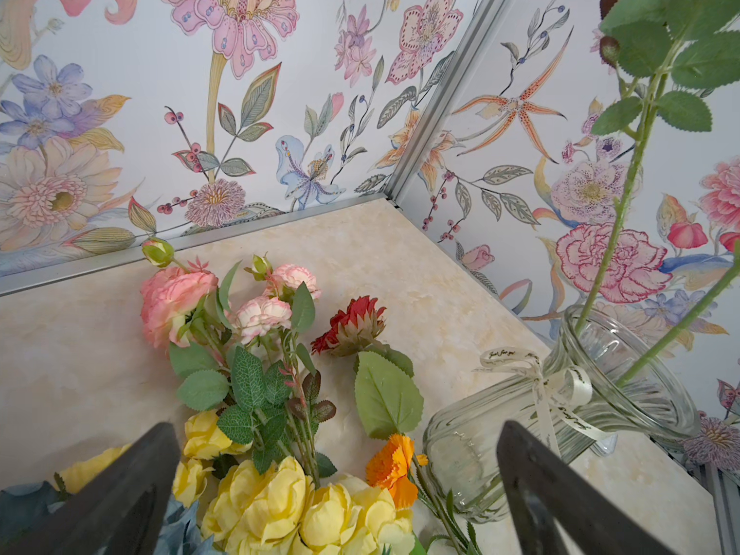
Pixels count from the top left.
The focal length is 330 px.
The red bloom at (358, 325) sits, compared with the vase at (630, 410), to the left in the photo.
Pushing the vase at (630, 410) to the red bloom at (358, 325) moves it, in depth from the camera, farther
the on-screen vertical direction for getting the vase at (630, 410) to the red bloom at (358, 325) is up
